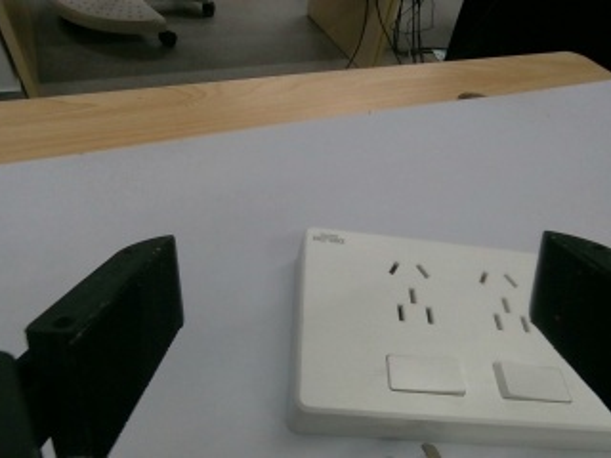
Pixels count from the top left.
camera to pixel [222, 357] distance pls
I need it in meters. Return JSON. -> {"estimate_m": 0.174}
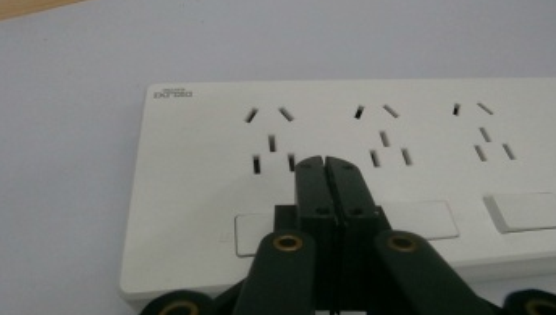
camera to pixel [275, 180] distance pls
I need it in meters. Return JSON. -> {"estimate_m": 0.121}
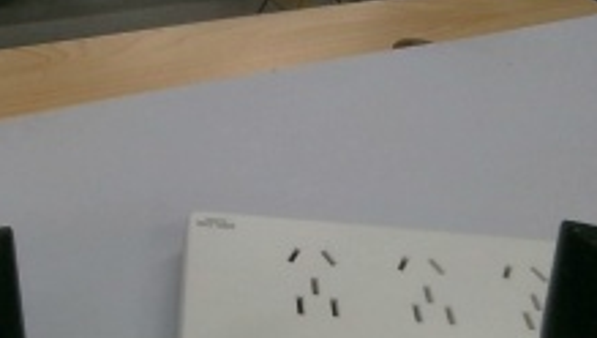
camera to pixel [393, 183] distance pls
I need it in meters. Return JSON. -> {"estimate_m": 0.312}
